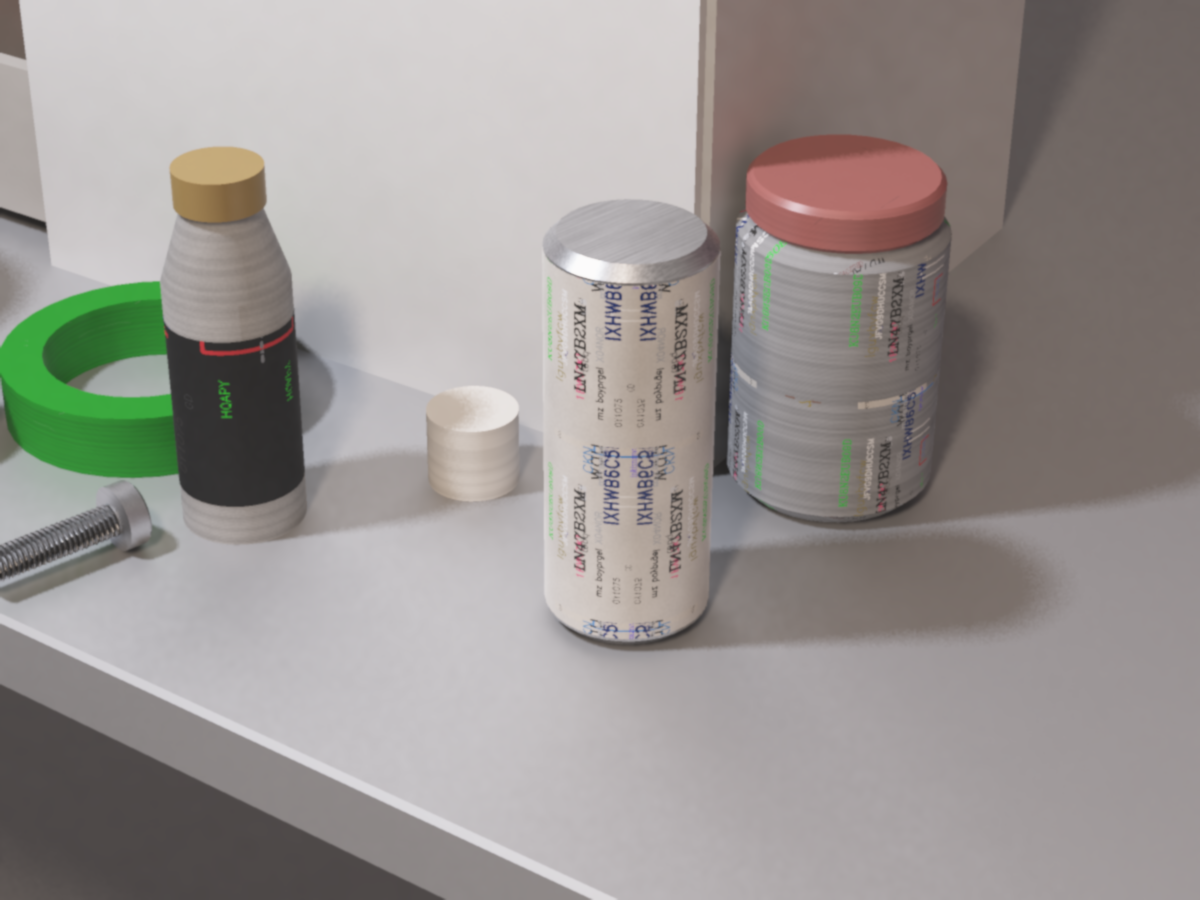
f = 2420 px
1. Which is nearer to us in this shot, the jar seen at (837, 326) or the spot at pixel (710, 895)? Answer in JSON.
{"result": "spot at pixel (710, 895)"}
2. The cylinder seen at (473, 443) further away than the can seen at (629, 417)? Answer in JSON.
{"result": true}
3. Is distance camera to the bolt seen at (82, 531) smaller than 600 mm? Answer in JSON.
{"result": false}
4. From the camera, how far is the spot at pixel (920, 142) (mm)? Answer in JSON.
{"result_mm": 934}
